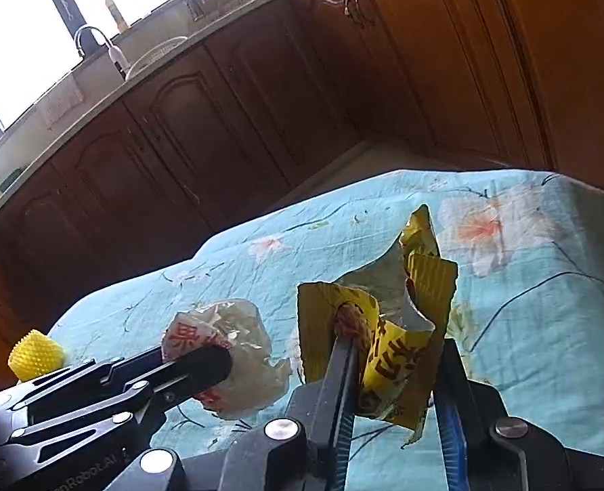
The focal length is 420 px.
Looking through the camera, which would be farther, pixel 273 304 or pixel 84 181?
pixel 84 181

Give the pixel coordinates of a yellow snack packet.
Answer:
[389,319]

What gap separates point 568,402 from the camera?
0.16 m

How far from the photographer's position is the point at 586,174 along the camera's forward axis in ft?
2.34

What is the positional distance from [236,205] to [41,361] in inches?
46.33

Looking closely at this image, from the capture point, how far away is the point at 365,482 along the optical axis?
7.88 inches

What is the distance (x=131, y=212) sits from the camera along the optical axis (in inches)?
60.38

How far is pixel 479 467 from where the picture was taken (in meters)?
0.07

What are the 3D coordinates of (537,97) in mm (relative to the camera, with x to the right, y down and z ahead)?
(464, -305, 710)

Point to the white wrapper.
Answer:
(237, 359)

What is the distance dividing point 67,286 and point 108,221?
349mm

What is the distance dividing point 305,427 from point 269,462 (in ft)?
0.05

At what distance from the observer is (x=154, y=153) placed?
4.849 feet

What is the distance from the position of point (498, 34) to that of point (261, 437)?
0.85 m

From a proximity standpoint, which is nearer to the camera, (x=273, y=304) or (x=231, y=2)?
(x=273, y=304)

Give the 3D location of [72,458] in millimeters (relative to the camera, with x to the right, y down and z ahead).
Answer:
(-67, 57, 93)

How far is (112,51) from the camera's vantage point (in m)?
1.60

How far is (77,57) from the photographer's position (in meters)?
1.74

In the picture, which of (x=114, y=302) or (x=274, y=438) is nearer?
(x=274, y=438)
